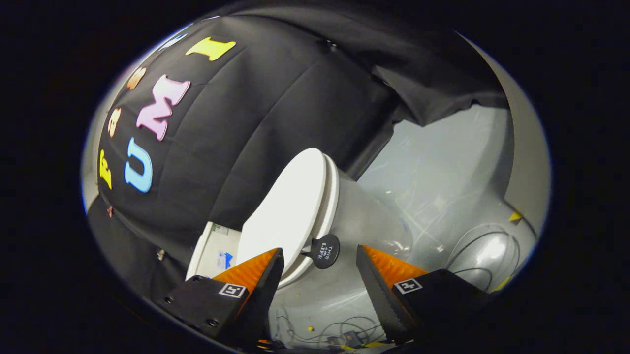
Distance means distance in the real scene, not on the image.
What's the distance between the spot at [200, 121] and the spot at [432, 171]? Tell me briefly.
38.5 in
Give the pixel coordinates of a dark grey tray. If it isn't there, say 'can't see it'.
can't see it
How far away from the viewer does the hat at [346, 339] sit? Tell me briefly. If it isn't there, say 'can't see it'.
can't see it
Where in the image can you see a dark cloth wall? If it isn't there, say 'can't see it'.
[246, 108]
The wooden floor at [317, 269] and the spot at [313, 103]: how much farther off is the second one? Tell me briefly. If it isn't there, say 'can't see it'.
can't see it
